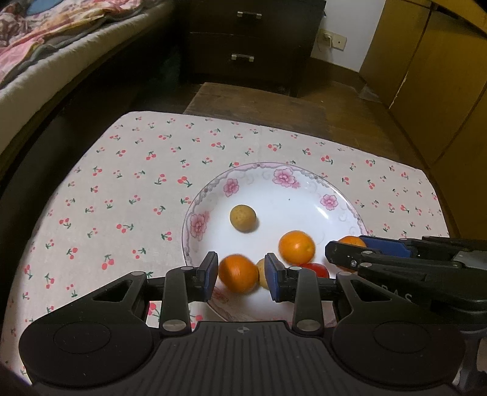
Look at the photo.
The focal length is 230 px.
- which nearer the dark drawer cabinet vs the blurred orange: The blurred orange
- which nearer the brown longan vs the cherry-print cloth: The brown longan
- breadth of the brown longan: 26 mm
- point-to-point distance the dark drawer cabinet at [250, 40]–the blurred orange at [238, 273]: 913 mm
